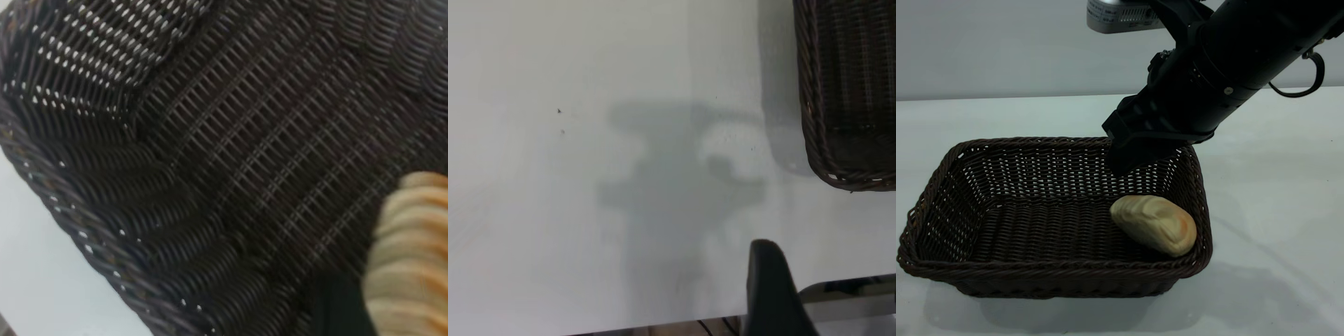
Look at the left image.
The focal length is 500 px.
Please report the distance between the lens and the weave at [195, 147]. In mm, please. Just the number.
317
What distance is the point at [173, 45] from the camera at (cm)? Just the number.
32.5
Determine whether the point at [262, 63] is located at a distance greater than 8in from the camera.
Yes.
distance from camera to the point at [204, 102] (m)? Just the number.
0.320
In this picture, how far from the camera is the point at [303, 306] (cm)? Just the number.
28.1
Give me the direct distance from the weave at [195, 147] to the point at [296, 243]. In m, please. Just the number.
0.087
